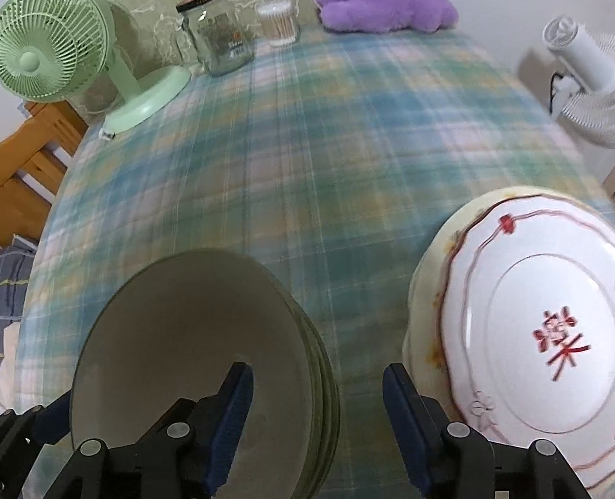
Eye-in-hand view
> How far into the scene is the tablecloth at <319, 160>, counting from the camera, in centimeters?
The tablecloth at <319, 160> is at a depth of 27.1 cm.
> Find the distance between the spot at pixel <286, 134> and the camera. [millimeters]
The spot at pixel <286, 134> appears at a camera distance of 299 mm.
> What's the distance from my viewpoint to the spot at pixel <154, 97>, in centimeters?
The camera sees the spot at pixel <154, 97> at a depth of 39.9 cm.
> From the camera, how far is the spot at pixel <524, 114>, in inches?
The distance from the camera to the spot at pixel <524, 114> is 10.5 in.
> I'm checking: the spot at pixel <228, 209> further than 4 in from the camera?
Yep
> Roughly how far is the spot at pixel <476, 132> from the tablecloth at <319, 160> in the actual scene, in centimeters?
The spot at pixel <476, 132> and the tablecloth at <319, 160> are 16.0 cm apart.
